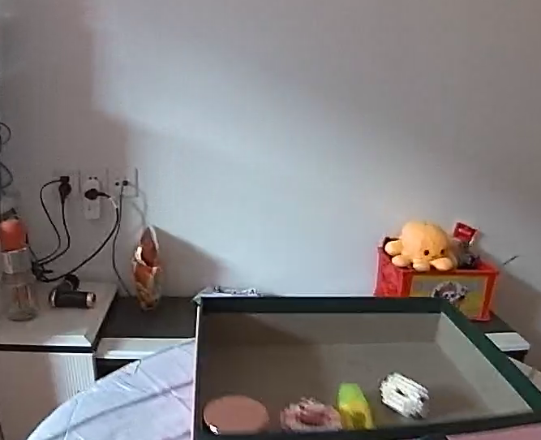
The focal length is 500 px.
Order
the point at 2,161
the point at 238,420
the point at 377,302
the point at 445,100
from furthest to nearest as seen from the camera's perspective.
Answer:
the point at 445,100 > the point at 2,161 > the point at 377,302 > the point at 238,420

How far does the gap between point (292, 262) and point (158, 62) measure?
0.708 meters

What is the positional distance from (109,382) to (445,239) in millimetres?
1142

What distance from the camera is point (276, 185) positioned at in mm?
1459

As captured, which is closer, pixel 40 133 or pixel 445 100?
pixel 40 133

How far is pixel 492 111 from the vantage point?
4.926 feet

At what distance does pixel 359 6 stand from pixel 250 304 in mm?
1174

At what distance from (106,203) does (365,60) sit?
34.20 inches

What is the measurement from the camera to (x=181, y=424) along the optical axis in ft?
1.257

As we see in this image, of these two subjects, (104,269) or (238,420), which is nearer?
(238,420)

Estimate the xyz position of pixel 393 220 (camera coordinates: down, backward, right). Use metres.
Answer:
(-0.006, -1.525, 0.384)

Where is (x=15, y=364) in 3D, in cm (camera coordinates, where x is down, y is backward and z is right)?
(34.3, -106.7, -62.0)

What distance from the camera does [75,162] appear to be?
1.369 metres

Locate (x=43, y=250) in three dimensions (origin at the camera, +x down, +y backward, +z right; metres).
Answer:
(0.079, -1.383, -0.675)

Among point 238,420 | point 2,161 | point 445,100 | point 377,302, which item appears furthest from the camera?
point 445,100

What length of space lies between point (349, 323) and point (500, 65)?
132.4cm

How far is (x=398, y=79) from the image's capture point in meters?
1.445

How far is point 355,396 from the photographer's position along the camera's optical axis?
1.329 ft

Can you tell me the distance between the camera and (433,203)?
1532mm

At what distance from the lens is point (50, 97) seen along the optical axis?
1.319m

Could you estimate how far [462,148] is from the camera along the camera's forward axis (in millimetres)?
1511

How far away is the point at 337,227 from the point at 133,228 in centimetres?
60.7

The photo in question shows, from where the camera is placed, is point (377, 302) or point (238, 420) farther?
point (377, 302)
